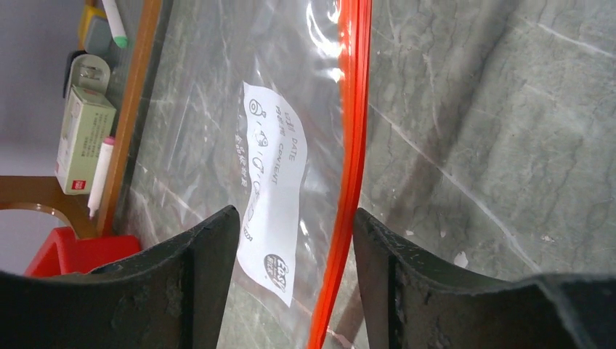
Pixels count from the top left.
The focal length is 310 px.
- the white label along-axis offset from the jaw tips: 2.5in
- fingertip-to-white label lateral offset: 0.8in left
